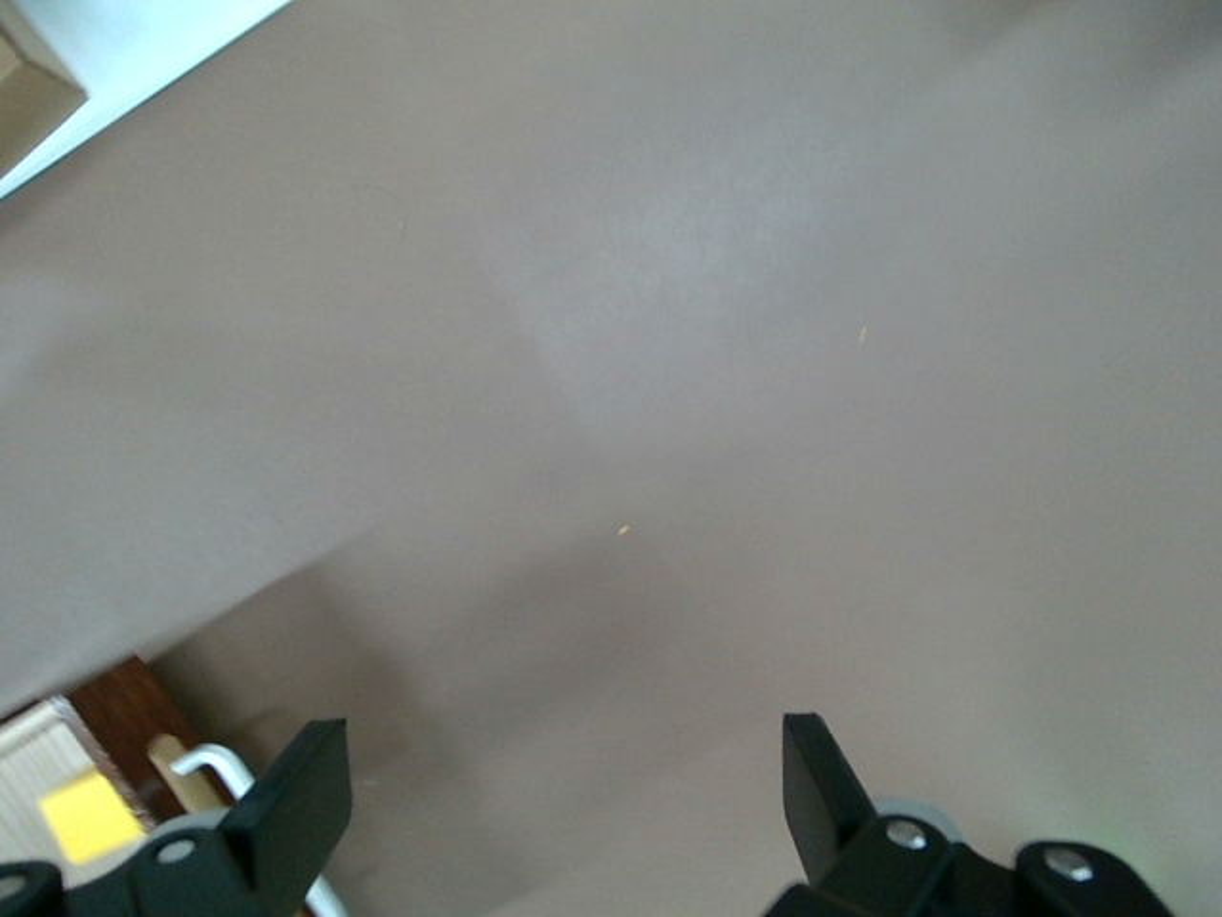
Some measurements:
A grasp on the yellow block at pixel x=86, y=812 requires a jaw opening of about 47 mm.
